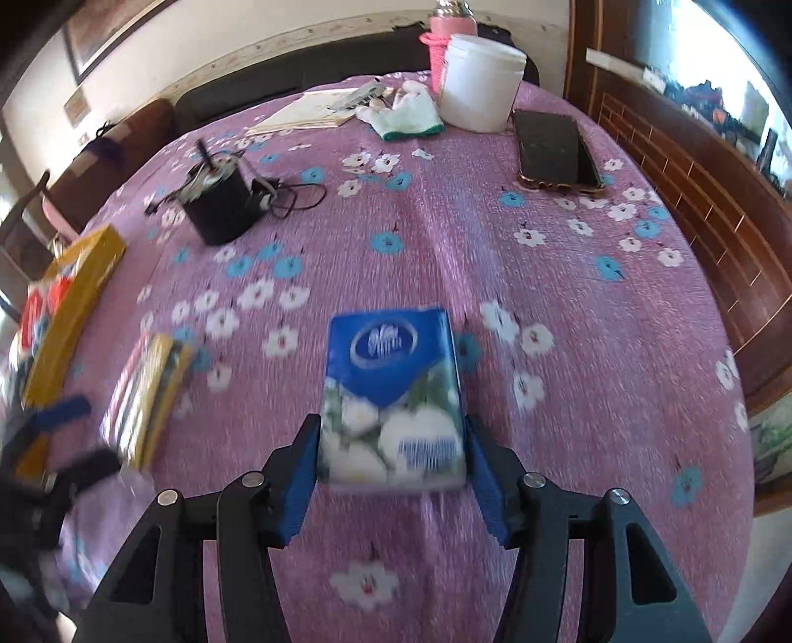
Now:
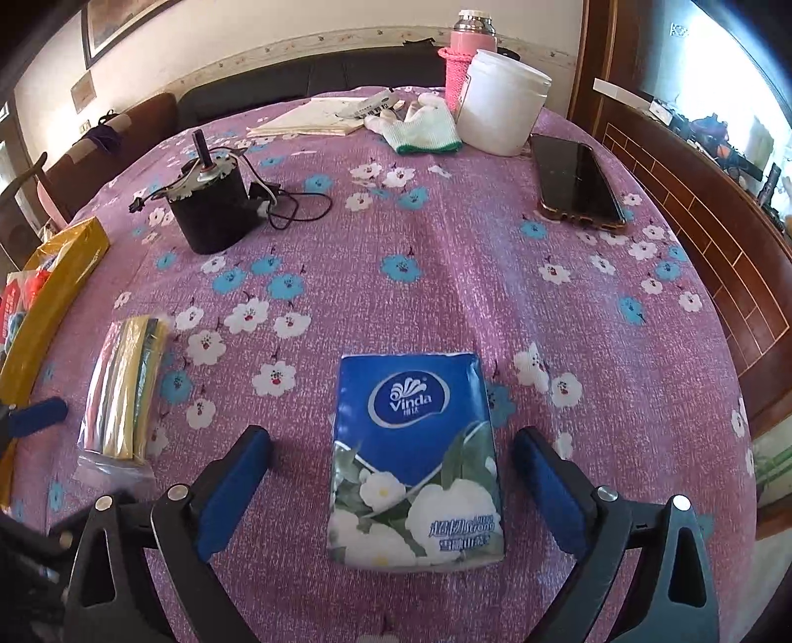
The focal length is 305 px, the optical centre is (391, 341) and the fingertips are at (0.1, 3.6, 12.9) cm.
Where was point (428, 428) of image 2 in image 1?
[398, 364]
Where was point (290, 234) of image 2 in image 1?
[290, 222]
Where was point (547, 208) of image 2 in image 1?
[525, 179]
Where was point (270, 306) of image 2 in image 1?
[275, 285]
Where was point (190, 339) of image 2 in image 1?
[208, 318]
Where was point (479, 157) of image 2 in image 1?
[462, 136]
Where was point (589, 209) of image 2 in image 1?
[568, 176]
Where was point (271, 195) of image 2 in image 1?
[271, 189]
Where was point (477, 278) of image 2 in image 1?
[450, 246]
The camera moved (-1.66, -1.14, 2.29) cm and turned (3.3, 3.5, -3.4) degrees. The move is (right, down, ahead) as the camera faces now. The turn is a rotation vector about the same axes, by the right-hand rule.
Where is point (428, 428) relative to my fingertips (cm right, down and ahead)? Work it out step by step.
Match in image 1: (398, 364)
Lens distortion: small
With the camera's turn undone = (398, 364) rotated by (-3.3, -3.5, 3.4) degrees = (377, 382)
Disparity in x = 377 - 428 = -51 px
Pixels from centre = 377 - 391 = -14 px
Depth = (focal length * move right - pixels from centre * move ahead) / disparity = (305 * (-1.66) - (-14) * 2.29) / (-51) = (-506.3 - (-32.06)) / (-51) = -474.24 / (-51) = 9.3 cm
Right of the camera: about 1.2 cm
Down from the camera: about 2.8 cm
From the fingertips = (right, down, depth) - fingertips = (1.2, 2.8, 9.3) - (0.1, 3.6, 12.9) = (1.1, -0.8, -3.6) cm
If I closed now, would that point be between the fingertips? maybe
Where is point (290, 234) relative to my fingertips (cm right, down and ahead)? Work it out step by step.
Match in image 1: (290, 222)
Lens distortion: too large to triangulate
Depth by eye: about 18.9 cm
Right of the camera: about -6.8 cm
Down from the camera: about -7.2 cm
From the fingertips = (right, down, depth) - fingertips = (-6.8, -7.2, 18.9) - (0.1, 3.6, 12.9) = (-6.9, -10.8, 6.0) cm
If I closed now, would that point be between the fingertips? no
